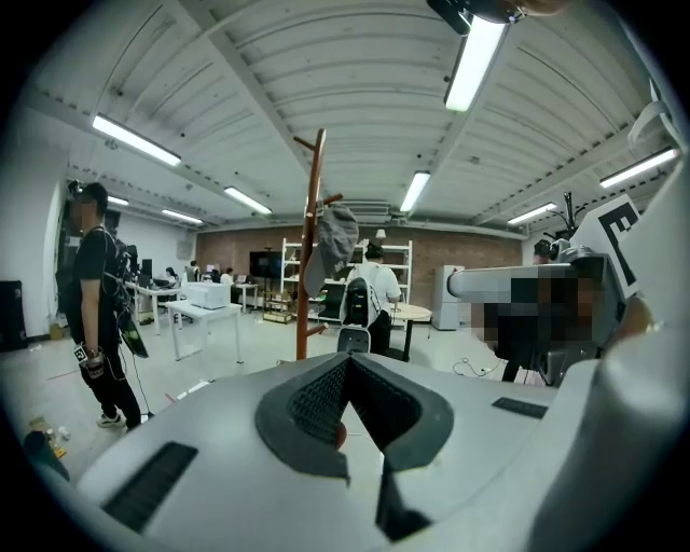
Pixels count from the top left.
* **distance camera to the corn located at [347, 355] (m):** no corn visible
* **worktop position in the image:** [221, 311]
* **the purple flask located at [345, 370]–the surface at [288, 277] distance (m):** not found
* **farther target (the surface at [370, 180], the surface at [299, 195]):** surface at [299, 195]
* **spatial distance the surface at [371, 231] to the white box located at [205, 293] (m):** 3.56
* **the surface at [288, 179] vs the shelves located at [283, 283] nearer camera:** surface at [288, 179]
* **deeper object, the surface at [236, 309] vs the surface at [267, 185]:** surface at [267, 185]
